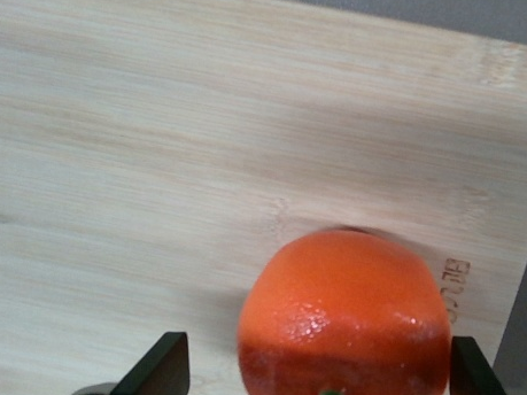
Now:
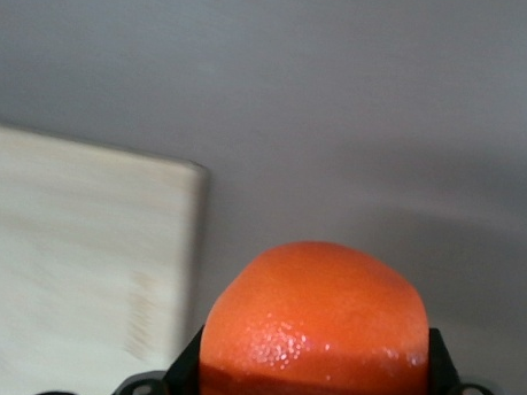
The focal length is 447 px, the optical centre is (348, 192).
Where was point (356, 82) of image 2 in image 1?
out of view
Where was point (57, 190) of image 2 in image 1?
[325, 108]
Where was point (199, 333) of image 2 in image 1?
on the gripper
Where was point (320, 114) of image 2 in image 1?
out of view
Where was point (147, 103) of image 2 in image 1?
out of view
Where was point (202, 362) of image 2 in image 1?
on the gripper
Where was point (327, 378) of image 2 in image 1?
moved
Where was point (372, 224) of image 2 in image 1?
out of view
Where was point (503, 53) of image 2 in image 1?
out of view
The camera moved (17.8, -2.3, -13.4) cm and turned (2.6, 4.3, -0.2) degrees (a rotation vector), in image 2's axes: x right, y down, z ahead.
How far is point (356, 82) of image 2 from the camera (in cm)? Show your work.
In image 1: out of view, so can't triangulate
Estimated depth ≈ 30.2 cm
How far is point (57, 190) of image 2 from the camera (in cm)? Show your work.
In image 1: (325, 108)
Lens distortion: small
Corrected for the turn = (325, 108) rotated by (-2.6, -4.3, 0.2) degrees = (292, 128)
Disparity in x = 292 - 57 = 235 px
Pixels from centre = 292 - 348 = -56 px
Depth = (focal length × move right - pixels from centre × move ahead) / disparity = (447 × 17.8 - (-56) × (-13.4)) / 235 = (7956.6 - 750.4) / 235 = 7206.2 / 235 = 30.7 cm
